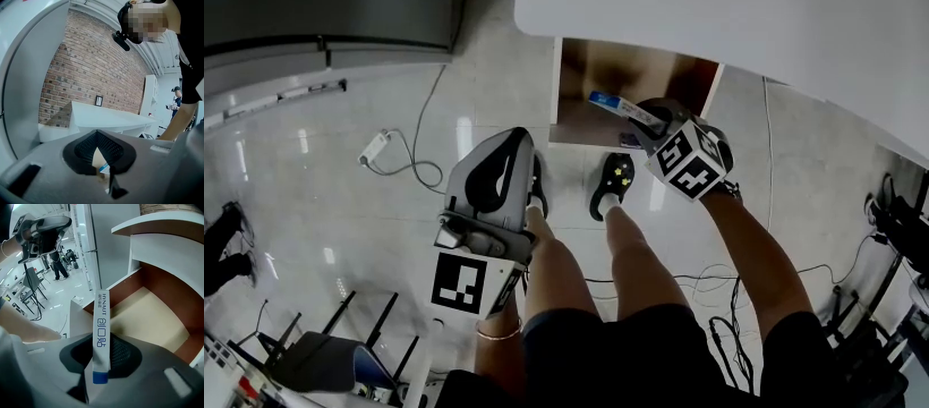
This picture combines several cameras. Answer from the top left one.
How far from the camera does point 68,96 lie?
67.3 cm

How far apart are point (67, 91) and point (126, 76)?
1.139 metres

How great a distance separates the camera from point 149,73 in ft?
6.134

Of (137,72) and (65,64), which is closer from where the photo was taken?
(65,64)

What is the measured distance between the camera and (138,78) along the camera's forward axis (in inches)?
55.88

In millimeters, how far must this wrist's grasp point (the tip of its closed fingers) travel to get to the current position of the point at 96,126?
156

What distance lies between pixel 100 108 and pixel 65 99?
17.87 inches

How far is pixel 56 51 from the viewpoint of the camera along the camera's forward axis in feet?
1.596

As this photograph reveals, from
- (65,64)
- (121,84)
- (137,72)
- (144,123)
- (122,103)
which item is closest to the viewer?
(144,123)

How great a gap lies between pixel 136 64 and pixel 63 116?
6.515 ft

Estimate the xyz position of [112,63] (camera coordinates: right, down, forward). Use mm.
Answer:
(204, -682, 945)

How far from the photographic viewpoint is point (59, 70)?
22.16 inches

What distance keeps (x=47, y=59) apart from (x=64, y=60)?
0.248 meters

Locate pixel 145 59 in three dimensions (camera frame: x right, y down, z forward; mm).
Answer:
(1571, -1469, 1611)

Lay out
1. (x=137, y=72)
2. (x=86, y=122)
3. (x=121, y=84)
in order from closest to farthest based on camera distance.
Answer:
(x=86, y=122) < (x=121, y=84) < (x=137, y=72)

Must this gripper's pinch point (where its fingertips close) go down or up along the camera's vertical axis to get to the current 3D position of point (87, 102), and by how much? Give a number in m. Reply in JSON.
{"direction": "up", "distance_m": 0.048}

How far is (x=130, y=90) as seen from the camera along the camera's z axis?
129.9 cm

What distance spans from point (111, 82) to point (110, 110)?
479mm

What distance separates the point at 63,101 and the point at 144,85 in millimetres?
2147

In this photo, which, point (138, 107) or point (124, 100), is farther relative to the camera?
point (138, 107)

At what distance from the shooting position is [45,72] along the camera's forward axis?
1.392ft

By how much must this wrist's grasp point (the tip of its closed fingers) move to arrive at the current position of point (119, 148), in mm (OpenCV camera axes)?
(23, 0, -56)

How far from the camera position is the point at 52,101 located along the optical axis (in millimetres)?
575

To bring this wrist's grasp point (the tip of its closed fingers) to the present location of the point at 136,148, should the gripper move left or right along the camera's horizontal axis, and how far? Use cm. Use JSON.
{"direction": "right", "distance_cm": 3.7}

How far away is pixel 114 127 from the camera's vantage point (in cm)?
34.1

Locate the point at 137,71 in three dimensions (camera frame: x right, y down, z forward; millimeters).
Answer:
(956, -785, 1385)
